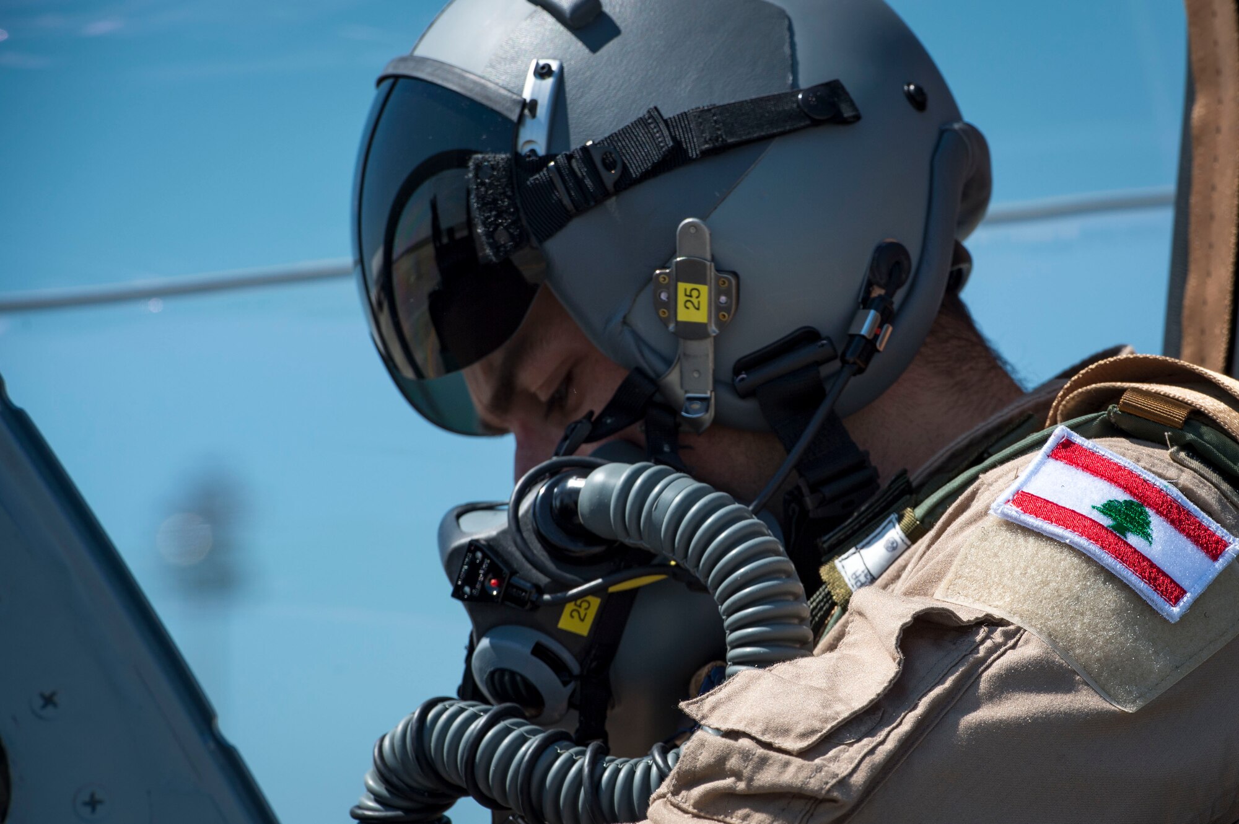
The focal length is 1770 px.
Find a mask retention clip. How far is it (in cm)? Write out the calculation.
Position in the image: (695, 318)
Edge pixels: (690, 217), (695, 430)
Size in the image = sqrt((695 - 690)**2 + (430 - 217)**2) = 213 px
True size ~ 9.2 cm
Distance = focal length * true size / size in the image = 1770 * 9.2 / 213 = 76.5 cm
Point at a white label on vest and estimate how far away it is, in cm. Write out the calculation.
Position in the image: (872, 554)
Edge pixels: (844, 580), (901, 529)
Size in the image = sqrt((901 - 844)**2 + (580 - 529)**2) = 76 px
True size ~ 3.1 cm
Distance = focal length * true size / size in the image = 1770 * 3.1 / 76 = 72.2 cm
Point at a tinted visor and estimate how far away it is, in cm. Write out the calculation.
Position in the image: (433, 246)
Edge pixels: (416, 80), (453, 430)
Size in the image = sqrt((453 - 416)**2 + (430 - 80)**2) = 352 px
True size ~ 16.0 cm
Distance = focal length * true size / size in the image = 1770 * 16.0 / 352 = 80.5 cm
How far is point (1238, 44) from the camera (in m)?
0.904
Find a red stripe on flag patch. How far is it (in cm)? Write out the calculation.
Position in the image: (1103, 541)
Edge pixels: (1021, 489), (1184, 593)
Size in the image = sqrt((1184 - 1021)**2 + (593 - 489)**2) = 193 px
True size ~ 6.7 cm
Distance = focal length * true size / size in the image = 1770 * 6.7 / 193 = 61.4 cm
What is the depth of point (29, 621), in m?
0.702
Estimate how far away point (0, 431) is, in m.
0.712
